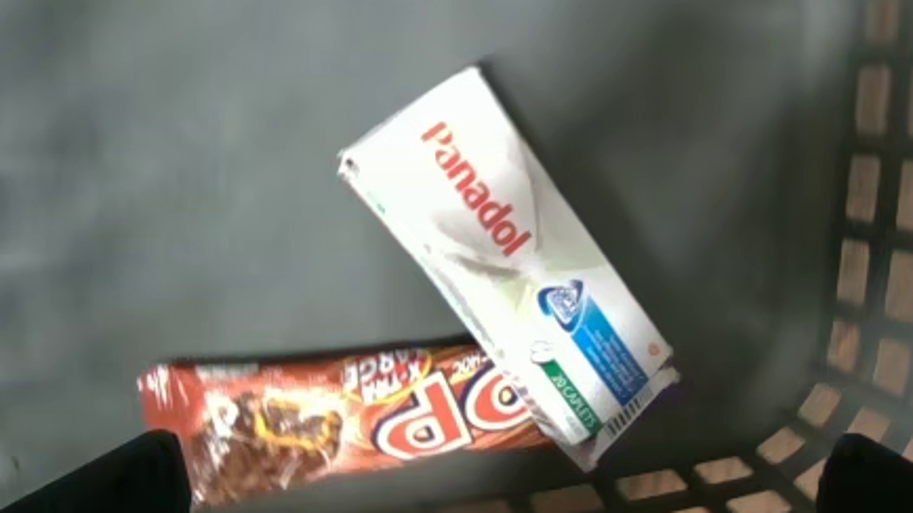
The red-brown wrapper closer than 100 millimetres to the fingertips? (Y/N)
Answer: N
